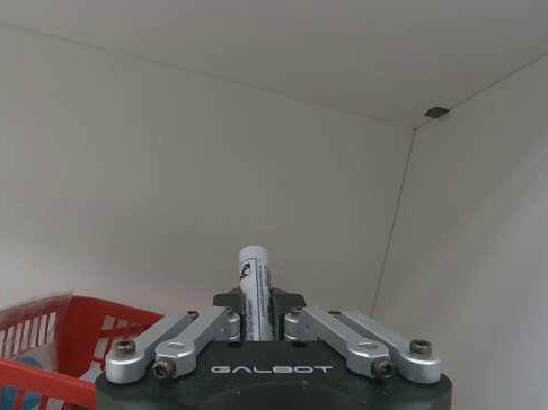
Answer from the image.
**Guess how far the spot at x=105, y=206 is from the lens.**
About 37.7 centimetres.

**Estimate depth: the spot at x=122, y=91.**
About 37.9 centimetres.

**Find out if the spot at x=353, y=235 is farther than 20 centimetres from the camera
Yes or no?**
Yes.

